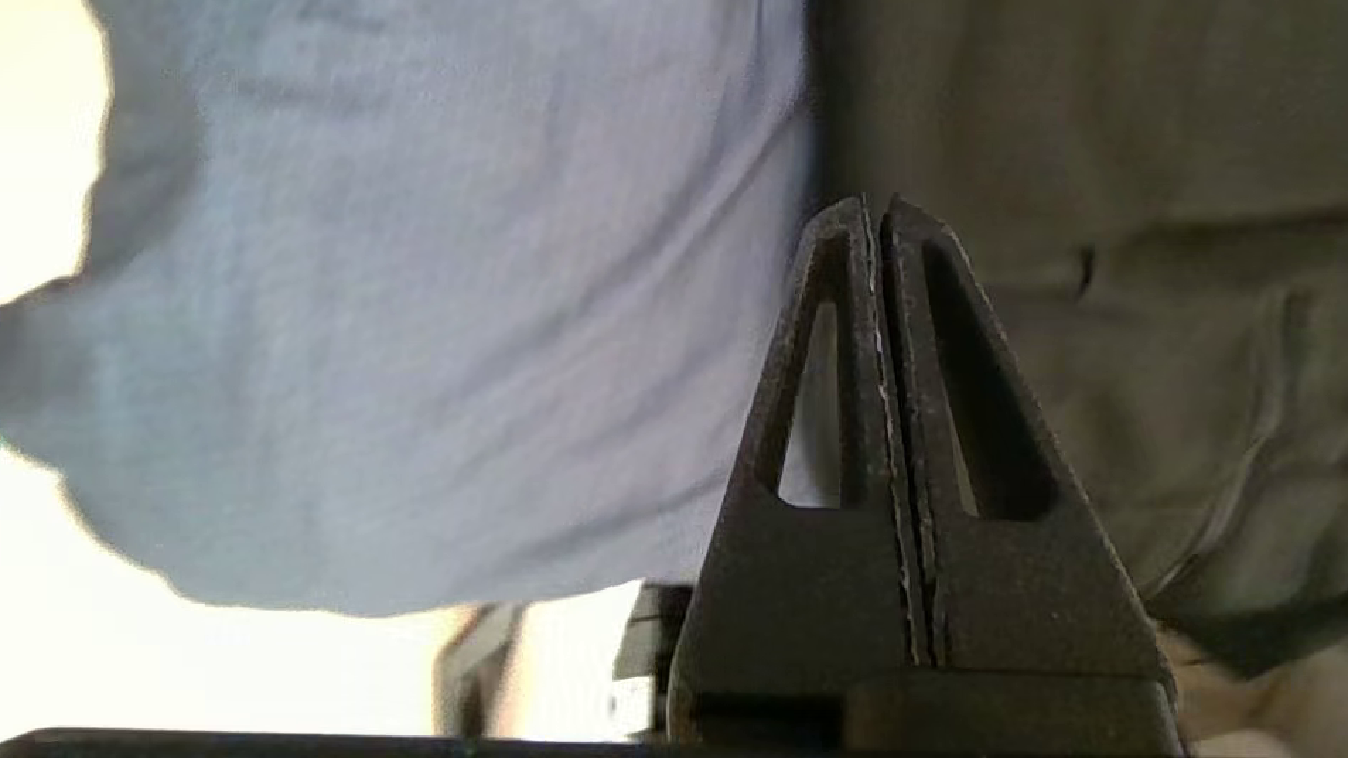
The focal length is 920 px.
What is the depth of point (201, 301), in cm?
30.4
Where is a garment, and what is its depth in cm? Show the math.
Pixel: (375, 381)
Endpoints: (105, 147), (809, 191)
Size in pixels = sqrt((809 - 105)^2 + (191 - 147)^2) = 705 px
Real size ≈ 22.6 cm
Distance from the camera = focal length * real size / size in pixels = 920 * 22.6 / 705 = 29.5 cm
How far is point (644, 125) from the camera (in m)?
0.311
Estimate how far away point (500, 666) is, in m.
0.836
